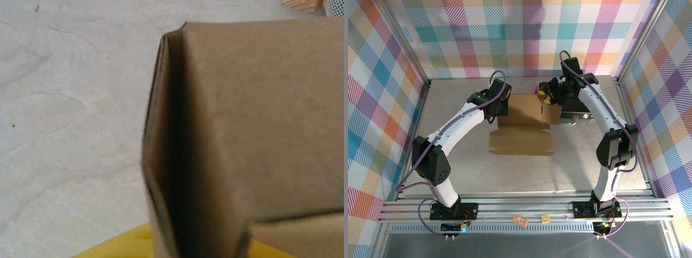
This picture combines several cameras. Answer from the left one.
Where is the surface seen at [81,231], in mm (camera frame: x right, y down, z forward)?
(-75, 86, 282)

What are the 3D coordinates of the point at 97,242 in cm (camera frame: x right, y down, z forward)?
(-6.2, 9.3, 28.1)

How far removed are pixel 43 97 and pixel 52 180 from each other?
7.5 centimetres

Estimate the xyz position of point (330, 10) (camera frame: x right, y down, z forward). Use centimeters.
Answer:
(13.2, -9.9, 27.0)

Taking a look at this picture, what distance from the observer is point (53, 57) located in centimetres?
30.6

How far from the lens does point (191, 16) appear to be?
0.998 ft

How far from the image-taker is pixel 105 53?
304 mm

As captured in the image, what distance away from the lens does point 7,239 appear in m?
0.285

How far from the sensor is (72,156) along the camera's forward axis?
0.292 m

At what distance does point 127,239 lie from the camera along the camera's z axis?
0.079 metres

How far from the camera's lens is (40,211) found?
287mm

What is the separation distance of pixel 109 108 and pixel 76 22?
0.293 ft

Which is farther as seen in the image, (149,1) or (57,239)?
(149,1)

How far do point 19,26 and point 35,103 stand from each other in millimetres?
79

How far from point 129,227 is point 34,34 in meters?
0.197

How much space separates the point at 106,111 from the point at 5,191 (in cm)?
11.0

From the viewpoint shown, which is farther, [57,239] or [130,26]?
[130,26]

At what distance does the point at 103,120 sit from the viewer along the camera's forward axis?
295 millimetres

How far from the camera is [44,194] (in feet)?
0.947

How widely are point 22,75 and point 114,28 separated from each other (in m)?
0.095
